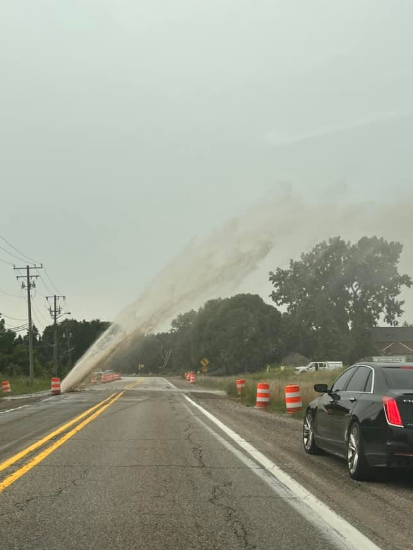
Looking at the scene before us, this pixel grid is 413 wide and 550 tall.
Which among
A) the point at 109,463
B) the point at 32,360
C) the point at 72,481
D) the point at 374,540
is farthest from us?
the point at 32,360

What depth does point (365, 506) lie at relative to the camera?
7.21 meters

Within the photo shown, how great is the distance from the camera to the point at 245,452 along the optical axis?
37.3 ft

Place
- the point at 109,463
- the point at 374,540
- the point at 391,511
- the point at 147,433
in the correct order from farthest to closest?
the point at 147,433 → the point at 109,463 → the point at 391,511 → the point at 374,540

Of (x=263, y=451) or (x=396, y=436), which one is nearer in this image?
(x=396, y=436)

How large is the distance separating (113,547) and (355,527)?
84.6 inches

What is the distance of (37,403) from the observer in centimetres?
2820

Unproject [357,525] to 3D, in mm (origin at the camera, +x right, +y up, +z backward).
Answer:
(1339, -2230, -6294)

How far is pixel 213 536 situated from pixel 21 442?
791cm

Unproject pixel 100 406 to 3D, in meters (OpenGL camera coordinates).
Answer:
(-3.54, -4.39, -23.60)

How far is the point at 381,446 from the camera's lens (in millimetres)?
8351

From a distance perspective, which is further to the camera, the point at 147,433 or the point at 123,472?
the point at 147,433

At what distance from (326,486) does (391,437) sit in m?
0.96

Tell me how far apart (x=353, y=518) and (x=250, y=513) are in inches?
37.8

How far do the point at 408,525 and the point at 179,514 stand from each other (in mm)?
2093

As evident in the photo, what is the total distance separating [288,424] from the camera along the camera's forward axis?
16.7 m

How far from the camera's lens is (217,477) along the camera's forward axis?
885cm

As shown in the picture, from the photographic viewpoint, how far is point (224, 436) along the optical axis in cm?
1374

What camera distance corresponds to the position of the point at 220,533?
19.6ft

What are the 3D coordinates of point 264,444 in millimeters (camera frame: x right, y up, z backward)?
(1023, -2999, -12495)

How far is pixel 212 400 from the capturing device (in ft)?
94.7

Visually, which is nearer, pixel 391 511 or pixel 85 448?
pixel 391 511

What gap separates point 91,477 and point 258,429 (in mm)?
7023
